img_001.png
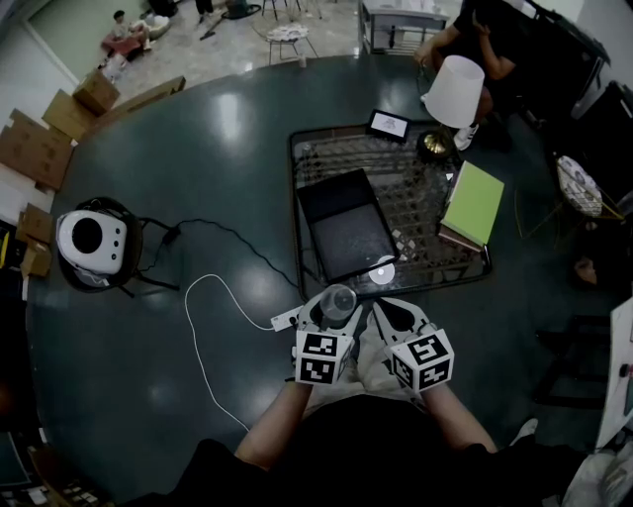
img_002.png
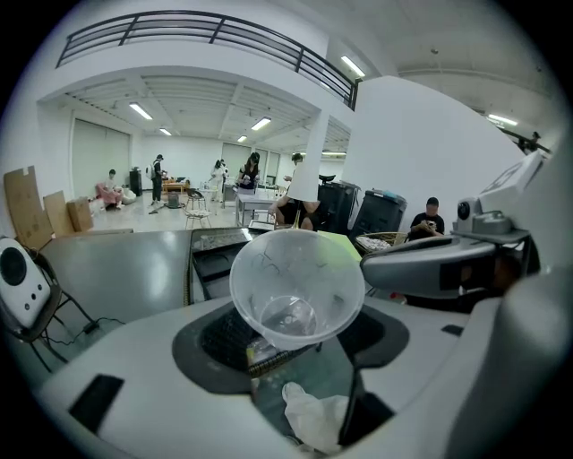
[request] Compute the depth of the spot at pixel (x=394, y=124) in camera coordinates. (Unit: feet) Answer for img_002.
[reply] around 5.8ft
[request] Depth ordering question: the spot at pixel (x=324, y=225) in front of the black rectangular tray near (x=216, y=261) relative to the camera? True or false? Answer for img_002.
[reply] false
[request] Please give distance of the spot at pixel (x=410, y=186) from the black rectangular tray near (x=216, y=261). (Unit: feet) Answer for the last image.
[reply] around 9.2ft
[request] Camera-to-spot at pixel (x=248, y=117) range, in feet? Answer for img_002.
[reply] around 10.3ft
